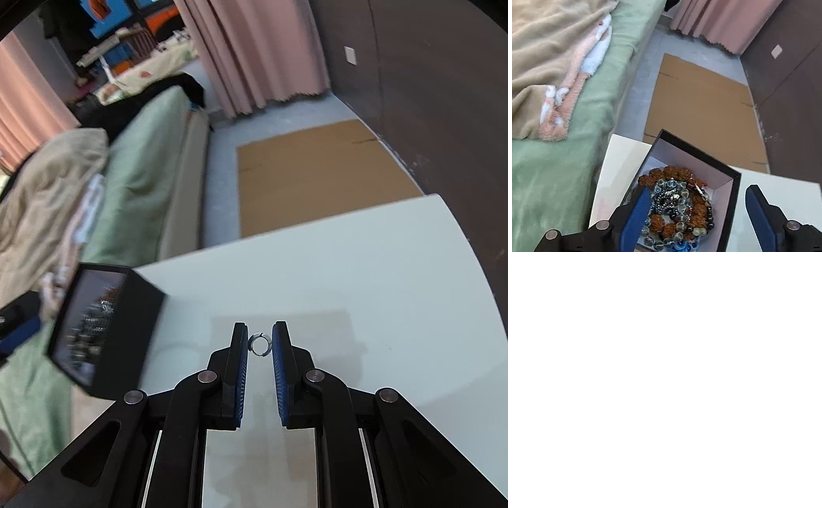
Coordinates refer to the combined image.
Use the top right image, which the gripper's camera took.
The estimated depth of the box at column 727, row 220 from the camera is 0.165 meters.
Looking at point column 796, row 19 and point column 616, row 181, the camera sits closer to point column 616, row 181.
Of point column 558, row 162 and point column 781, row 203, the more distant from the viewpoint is point column 781, row 203.
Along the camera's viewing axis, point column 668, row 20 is 1.377 meters out.
